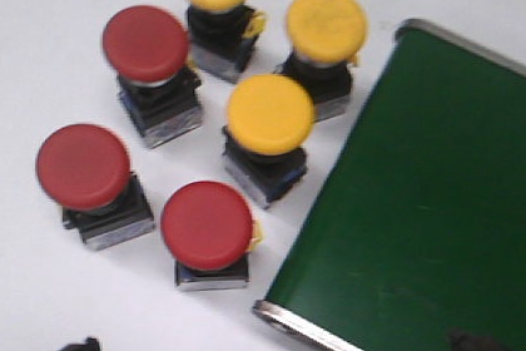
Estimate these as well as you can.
Prompt: To grasp the yellow button located at (271,112), what opening width is needed?
Response: 3.7 centimeters

Prompt: will need to grip the red button located at (207,222), how wide is it
Response: 3.7 centimeters

Prompt: i need the depth for the red button located at (207,222)
Response: 24.8 centimeters

